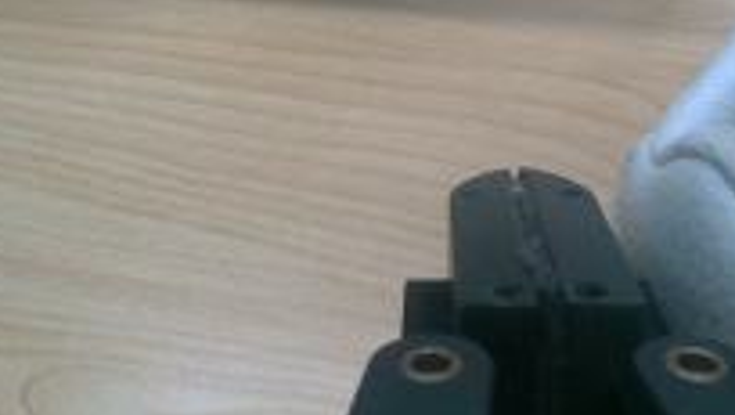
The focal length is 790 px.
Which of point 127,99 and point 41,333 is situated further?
point 127,99

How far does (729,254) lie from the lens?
3.29 inches

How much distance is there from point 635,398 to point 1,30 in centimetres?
32.3

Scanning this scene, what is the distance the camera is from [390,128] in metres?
0.239

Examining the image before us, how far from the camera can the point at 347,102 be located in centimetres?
25.0

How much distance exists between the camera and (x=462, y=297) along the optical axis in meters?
0.082

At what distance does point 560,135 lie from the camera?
22.0 centimetres

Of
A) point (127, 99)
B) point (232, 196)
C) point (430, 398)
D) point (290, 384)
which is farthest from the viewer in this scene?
point (127, 99)

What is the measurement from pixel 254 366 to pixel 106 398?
3.8 centimetres

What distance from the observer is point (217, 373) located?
0.200 m

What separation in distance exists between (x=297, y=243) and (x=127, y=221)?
57 mm

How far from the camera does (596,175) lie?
208mm

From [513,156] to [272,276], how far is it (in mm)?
74

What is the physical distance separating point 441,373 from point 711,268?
3.5cm

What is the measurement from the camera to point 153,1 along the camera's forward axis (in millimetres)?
315

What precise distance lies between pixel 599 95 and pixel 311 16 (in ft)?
0.368

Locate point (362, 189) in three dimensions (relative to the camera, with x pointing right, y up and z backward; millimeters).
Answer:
(-1, 5, -226)

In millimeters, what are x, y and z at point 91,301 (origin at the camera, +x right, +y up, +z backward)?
(-75, -26, -225)

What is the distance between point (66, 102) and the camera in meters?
0.287

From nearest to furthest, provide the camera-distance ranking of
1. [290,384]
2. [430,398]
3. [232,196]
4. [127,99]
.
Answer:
[430,398] < [290,384] < [232,196] < [127,99]

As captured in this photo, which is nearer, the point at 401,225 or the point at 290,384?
the point at 290,384

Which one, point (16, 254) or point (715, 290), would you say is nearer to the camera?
point (715, 290)

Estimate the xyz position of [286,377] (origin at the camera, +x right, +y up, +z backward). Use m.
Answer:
(-0.019, -0.041, -0.194)
